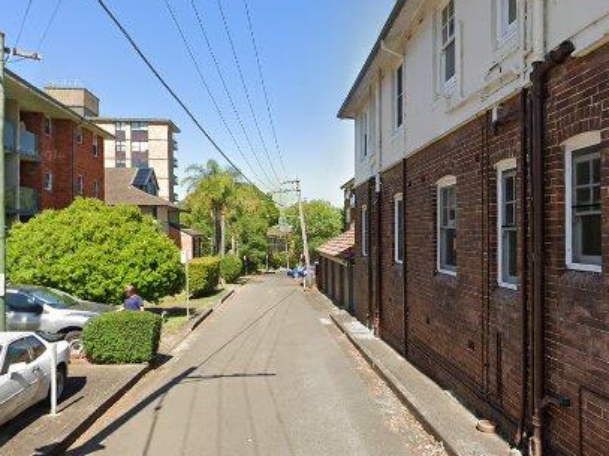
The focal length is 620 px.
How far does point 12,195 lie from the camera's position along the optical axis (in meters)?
30.5

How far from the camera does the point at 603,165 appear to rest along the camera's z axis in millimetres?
4883

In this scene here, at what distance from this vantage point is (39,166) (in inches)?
1341

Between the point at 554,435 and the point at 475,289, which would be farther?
the point at 475,289

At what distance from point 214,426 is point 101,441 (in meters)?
1.48

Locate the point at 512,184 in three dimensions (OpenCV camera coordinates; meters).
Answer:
(2.60, -0.54, 7.48)

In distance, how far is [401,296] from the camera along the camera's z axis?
1366 centimetres

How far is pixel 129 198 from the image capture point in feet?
162

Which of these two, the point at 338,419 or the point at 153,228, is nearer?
the point at 338,419

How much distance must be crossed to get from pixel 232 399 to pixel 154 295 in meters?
11.9

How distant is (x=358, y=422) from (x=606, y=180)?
5394mm

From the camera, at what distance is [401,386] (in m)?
10.2

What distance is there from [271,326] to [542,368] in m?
16.2

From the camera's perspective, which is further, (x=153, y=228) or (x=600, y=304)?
(x=153, y=228)

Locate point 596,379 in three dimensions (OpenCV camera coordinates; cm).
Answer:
(248, 129, 503)

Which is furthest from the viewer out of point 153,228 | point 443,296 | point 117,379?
point 153,228

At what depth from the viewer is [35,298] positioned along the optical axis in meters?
15.7

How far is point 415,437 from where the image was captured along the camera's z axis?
7.96m

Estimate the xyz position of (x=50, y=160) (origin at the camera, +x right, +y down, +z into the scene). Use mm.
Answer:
(-13960, -3712, 35541)

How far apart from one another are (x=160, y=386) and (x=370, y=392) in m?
4.04

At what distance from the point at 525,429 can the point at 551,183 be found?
2.67 meters

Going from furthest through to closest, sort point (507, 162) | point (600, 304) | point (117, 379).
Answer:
1. point (117, 379)
2. point (507, 162)
3. point (600, 304)

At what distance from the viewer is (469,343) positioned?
875cm
